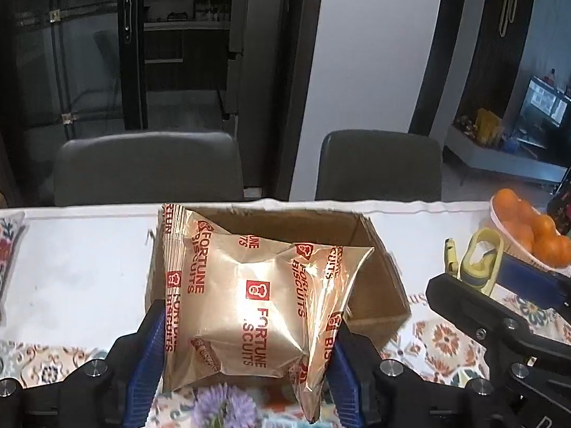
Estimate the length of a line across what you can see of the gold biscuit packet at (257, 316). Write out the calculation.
Actual size ≈ 5.3 cm
Edge pixels: (165, 296), (335, 334)
Size in the image = √((335 - 165)² + (334 - 296)²) = 174 px
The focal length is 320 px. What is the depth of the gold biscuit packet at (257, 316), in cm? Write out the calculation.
Depth = focal length · actual size / size in the image = 320 · 5.3 / 174 = 9.7 cm
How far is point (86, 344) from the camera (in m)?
0.363
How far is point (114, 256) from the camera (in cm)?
48.2
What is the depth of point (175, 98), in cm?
303.8
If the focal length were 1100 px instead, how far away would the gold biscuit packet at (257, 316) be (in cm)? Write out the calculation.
Depth = focal length · actual size / size in the image = 1100 · 5.3 / 174 = 33.5 cm
